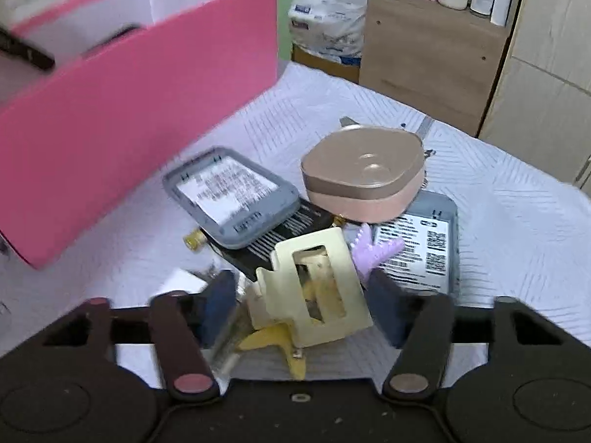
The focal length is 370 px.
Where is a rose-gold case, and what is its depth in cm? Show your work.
Position in the image: (362, 172)
Endpoints: (300, 167), (424, 180)
Size in the image = sqrt((424 - 300)^2 + (180 - 167)^2) = 125 px
Physical size: about 7.9 cm
Distance from the camera = focal length * physical size / size in the image = 370 * 7.9 / 125 = 23.4 cm
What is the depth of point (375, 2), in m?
1.021
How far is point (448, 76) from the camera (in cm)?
102.8
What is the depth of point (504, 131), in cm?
99.2
